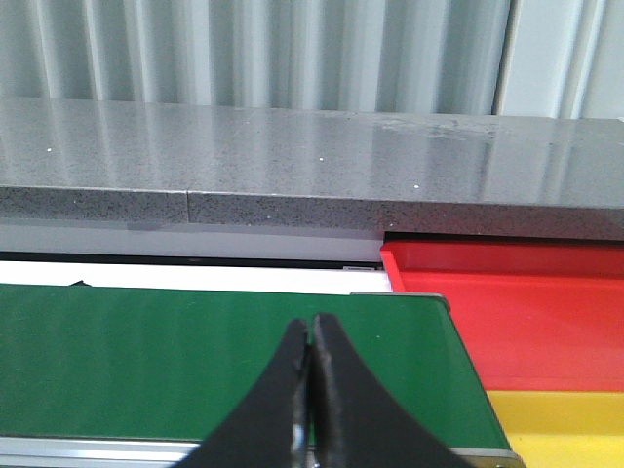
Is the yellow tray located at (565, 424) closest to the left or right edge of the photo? right
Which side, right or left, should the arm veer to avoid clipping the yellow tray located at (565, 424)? left
